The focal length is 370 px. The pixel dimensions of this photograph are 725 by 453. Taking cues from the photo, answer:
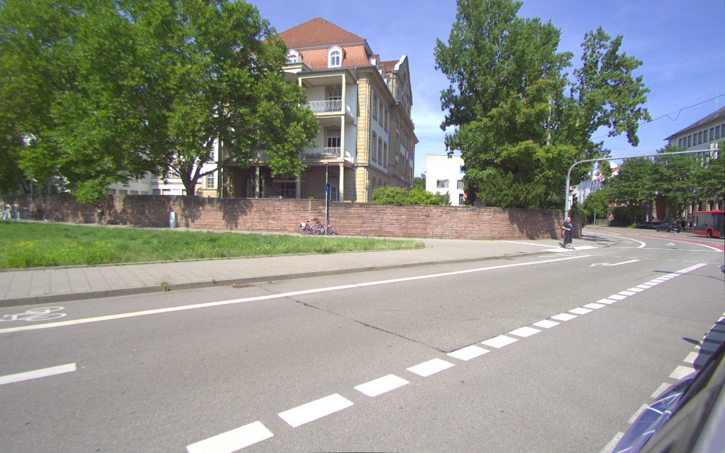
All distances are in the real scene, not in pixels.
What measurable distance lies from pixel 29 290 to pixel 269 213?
63.0ft

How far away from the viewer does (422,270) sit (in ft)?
37.9

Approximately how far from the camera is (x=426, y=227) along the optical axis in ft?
83.9

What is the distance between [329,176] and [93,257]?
1179 inches

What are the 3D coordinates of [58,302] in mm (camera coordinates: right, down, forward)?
(-5232, 1353, 6558)

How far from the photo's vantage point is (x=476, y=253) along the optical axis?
53.8 feet

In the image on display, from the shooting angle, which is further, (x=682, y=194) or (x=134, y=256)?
(x=682, y=194)

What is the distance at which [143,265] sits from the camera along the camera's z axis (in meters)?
9.83

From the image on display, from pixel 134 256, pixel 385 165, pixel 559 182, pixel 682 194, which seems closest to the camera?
pixel 134 256

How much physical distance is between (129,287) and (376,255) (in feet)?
27.4

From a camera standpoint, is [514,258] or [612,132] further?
[612,132]

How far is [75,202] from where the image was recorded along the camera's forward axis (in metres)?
31.8

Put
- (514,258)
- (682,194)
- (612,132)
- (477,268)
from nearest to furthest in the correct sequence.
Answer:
(477,268) → (514,258) → (612,132) → (682,194)

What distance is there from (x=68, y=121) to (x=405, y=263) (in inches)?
973

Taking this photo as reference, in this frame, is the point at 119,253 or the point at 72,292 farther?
the point at 119,253

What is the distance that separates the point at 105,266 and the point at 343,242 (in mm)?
9338

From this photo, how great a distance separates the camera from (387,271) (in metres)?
11.2

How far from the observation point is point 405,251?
15.5 m

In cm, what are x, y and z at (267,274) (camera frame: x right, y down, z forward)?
(-227, 125, 939)

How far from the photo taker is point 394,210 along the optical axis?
25.2 metres

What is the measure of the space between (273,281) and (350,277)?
2060 millimetres

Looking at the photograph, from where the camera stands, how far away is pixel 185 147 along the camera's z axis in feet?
76.7

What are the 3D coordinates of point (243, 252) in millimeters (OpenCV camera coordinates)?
(-3815, 979, 12531)
